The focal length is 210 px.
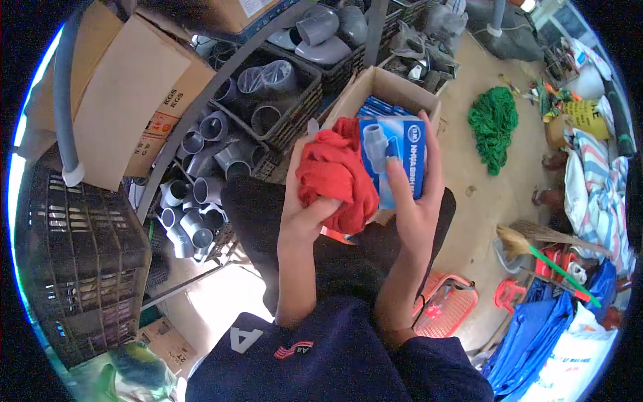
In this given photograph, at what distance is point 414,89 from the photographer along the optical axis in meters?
0.559

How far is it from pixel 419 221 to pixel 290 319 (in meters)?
0.239

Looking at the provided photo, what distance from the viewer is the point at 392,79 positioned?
55.3 centimetres

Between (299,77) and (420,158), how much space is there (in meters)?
0.702

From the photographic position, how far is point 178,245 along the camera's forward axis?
2.301 ft

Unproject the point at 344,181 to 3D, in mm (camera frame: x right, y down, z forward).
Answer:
(15, -21, 183)

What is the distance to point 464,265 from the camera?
1013mm

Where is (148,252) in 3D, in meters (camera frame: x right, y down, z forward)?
(-1.232, 0.334, 0.992)

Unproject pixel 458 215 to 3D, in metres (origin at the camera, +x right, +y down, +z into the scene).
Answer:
(0.769, 0.067, 1.038)

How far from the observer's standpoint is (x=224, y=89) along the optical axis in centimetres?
70.8

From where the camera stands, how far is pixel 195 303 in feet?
3.719

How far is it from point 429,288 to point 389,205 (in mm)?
821

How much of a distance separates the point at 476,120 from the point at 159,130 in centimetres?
141.8

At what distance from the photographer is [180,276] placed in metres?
1.165

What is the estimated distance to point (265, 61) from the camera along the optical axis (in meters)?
0.686

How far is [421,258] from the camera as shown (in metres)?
0.234
